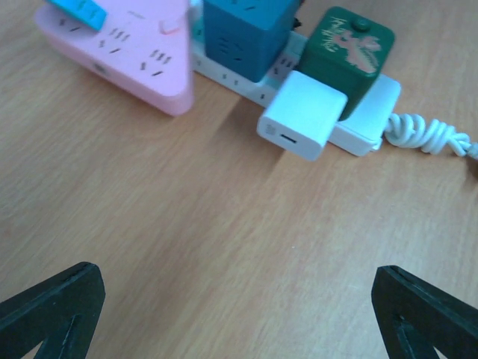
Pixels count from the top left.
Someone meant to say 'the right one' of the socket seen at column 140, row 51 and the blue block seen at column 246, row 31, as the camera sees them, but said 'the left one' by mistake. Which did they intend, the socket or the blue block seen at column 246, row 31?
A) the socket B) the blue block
B
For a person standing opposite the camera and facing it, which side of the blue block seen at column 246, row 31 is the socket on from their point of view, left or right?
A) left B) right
B
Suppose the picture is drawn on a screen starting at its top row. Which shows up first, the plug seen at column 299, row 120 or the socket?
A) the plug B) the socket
B
